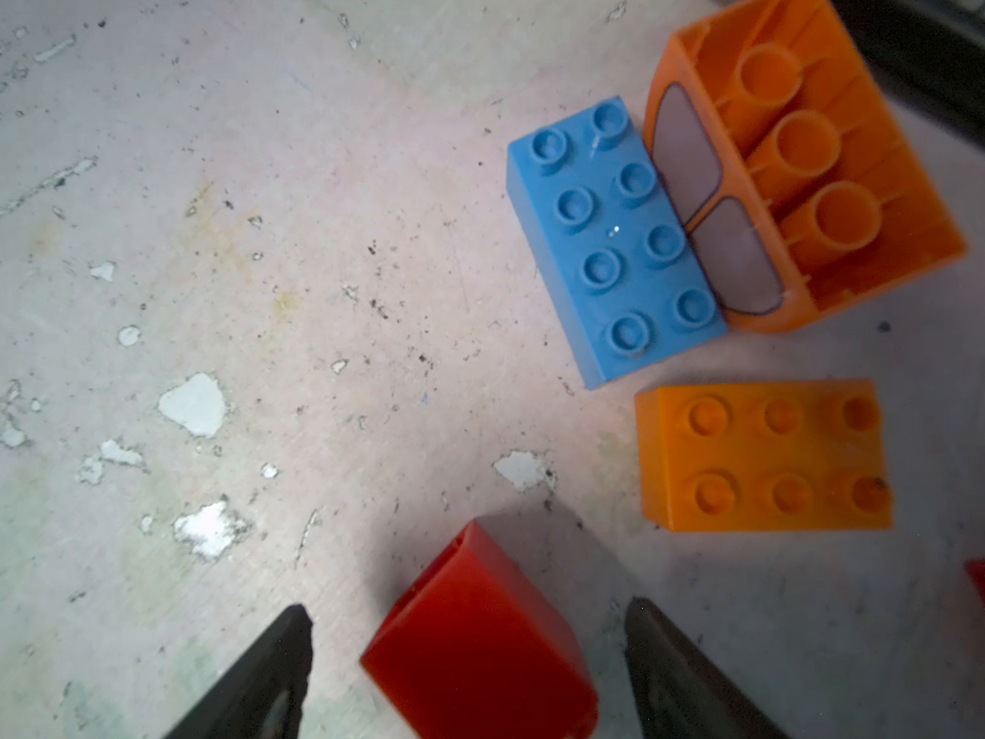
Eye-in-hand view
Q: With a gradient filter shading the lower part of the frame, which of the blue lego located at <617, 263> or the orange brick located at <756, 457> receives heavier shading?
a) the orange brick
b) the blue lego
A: a) the orange brick
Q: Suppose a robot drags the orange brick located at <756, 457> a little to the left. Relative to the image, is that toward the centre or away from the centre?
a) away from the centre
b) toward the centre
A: b) toward the centre
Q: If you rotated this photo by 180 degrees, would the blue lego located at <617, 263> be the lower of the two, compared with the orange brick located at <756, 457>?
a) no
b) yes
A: b) yes
